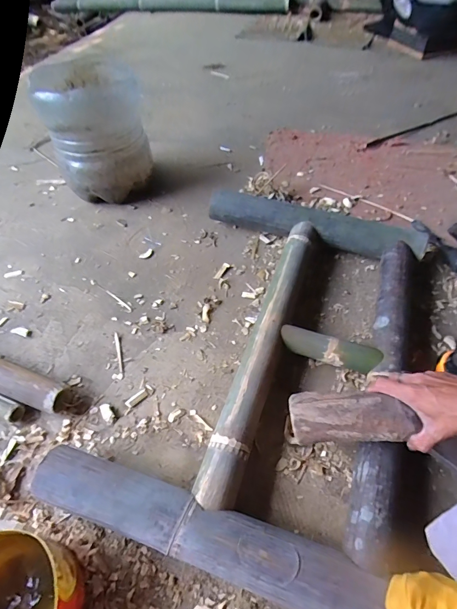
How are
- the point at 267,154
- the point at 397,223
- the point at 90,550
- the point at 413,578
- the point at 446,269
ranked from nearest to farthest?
the point at 413,578 < the point at 90,550 < the point at 446,269 < the point at 397,223 < the point at 267,154

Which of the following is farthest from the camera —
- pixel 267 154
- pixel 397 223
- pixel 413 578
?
pixel 267 154

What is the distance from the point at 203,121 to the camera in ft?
3.945

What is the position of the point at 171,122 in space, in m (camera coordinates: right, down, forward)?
(-0.192, -0.610, 1.169)

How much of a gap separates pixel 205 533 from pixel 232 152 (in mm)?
988

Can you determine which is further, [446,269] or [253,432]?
[446,269]

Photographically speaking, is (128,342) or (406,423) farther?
(128,342)

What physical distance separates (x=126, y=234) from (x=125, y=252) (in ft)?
0.189

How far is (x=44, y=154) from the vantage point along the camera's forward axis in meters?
1.044

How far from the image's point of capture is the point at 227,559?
1.289 ft

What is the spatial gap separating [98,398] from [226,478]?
0.257 m

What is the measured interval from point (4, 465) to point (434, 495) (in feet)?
2.023

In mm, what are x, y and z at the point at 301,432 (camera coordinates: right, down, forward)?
(94, 167, 453)

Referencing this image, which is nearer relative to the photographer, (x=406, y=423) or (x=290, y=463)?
(x=406, y=423)

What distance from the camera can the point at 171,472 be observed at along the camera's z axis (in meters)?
0.511

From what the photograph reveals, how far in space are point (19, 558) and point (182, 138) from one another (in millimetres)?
1123

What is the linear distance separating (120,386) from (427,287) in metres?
0.613

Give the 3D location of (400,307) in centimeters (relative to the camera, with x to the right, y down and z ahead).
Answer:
(29.6, 0.5, 60.1)

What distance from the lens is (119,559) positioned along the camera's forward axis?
447 mm

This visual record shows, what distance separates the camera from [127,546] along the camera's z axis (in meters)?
0.455

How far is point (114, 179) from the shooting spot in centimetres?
82.2

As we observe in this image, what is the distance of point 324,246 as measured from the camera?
29.35 inches

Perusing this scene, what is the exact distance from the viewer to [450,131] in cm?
97.8
